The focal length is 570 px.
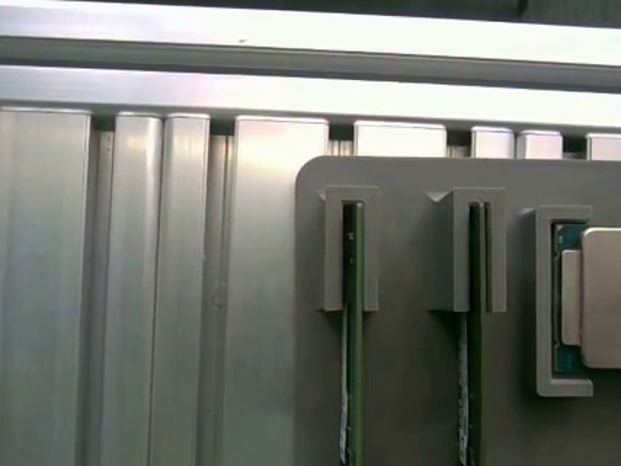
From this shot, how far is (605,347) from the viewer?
0.545ft

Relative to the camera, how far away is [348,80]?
7.88 inches

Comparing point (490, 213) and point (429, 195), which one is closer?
point (490, 213)

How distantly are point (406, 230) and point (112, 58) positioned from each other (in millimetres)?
116

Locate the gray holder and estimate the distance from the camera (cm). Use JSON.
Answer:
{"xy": [413, 423], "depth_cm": 17.5}

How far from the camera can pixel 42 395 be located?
0.608 feet

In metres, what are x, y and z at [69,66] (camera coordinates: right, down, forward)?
(-0.083, -0.057, 0.204)

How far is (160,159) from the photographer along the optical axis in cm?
19.7

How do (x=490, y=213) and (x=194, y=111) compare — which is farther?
(x=194, y=111)

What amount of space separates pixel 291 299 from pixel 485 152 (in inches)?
3.22

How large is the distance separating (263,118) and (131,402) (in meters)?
0.104

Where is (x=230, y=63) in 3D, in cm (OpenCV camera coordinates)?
(-2.7, -5.7, 20.2)

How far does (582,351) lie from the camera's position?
0.167 meters

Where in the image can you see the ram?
(355, 350)

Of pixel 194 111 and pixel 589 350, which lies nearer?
pixel 589 350

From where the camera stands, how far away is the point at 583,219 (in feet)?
0.570

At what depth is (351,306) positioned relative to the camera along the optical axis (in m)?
0.157

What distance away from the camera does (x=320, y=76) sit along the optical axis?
0.202m

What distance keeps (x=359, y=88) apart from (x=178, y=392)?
119mm
